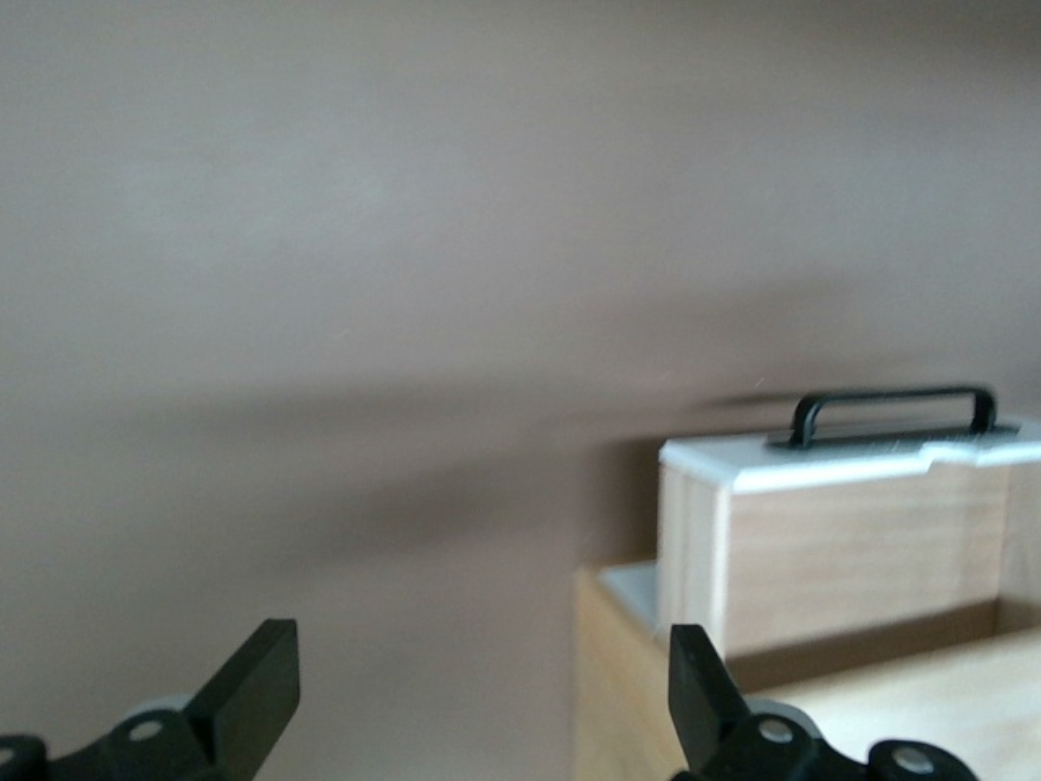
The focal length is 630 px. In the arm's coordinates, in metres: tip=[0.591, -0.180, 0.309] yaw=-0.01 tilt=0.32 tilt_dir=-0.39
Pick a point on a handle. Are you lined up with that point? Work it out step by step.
Handle: pixel (984, 402)
Going straight down, the gripper lands at: (383, 400)
Gap right in the picture ≈ 0.405 m
Gap up in the picture ≈ -0.005 m
Picture right, in the arm's axes = (cos(yaw), sin(yaw)) = (cos(-0.01), sin(-0.01)) = (1.000, -0.010)
Picture up, in the arm's axes = (-sin(yaw), cos(yaw)) = (0.010, 1.000)
Move = gap right × picture right + gap up × picture up = 0.405 × (1.000, -0.010) + (-0.005) × (0.010, 1.000) = (0.405, -0.009) m
Goal = tip + move = (0.591, -0.180) + (0.405, -0.009) = (0.996, -0.189) m
Length of the move = √(0.405² + (-0.009)²) = 0.405 m
Lined up (within 0.02 m)? 0.405 ≥ 0.02, so no
